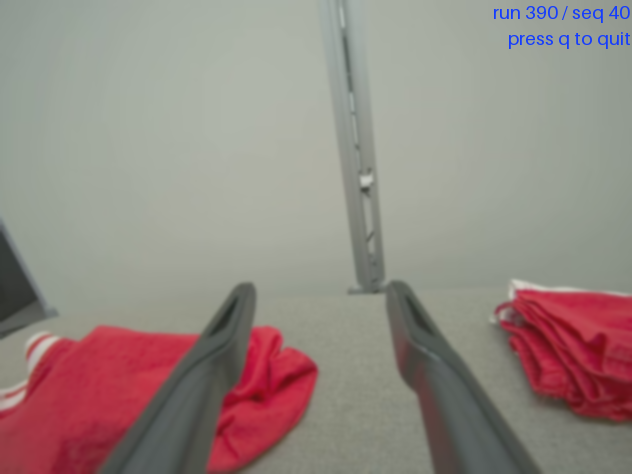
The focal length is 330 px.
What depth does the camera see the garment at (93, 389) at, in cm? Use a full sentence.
In camera coordinates, the garment at (93, 389) has a depth of 21.5 centimeters.
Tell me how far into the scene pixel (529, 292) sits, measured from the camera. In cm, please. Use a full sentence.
From the lens, pixel (529, 292) is about 32.0 centimeters away.
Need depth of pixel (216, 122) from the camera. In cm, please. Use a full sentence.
Relative to the camera, pixel (216, 122) sits at a depth of 68.3 centimeters.
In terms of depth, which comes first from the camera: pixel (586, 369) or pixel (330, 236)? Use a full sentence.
Of pixel (586, 369) and pixel (330, 236), the lower depth value goes to pixel (586, 369).
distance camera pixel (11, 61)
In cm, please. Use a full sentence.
The camera is separated from pixel (11, 61) by 70.7 centimeters.
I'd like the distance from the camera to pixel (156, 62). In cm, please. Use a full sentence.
Relative to the camera, pixel (156, 62) sits at a depth of 65.8 centimeters.
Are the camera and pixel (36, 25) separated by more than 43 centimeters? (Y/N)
Y
